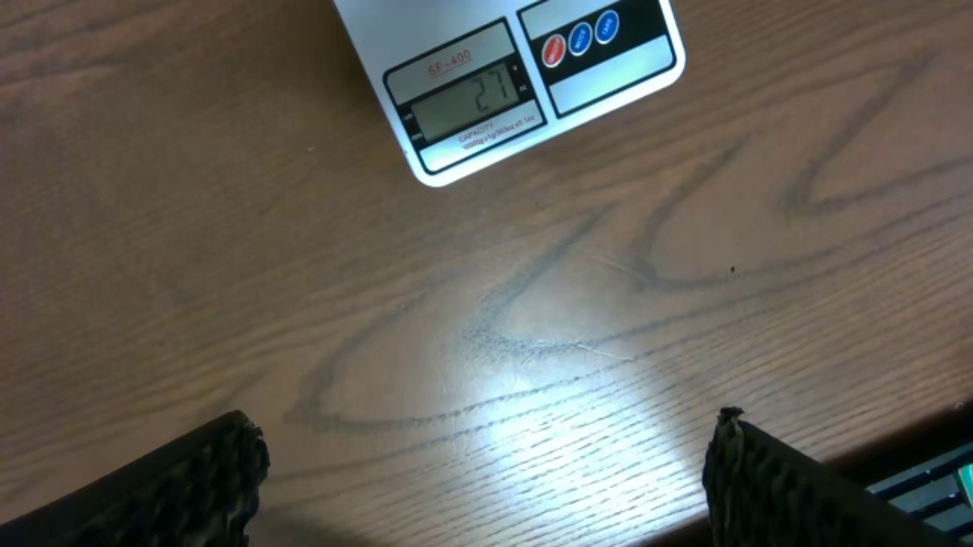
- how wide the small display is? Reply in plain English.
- It's about 1.9 cm across.
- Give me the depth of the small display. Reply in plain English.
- It's roughly 24.7 cm from the lens.
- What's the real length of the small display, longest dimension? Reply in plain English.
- It's about 5.1 cm long.
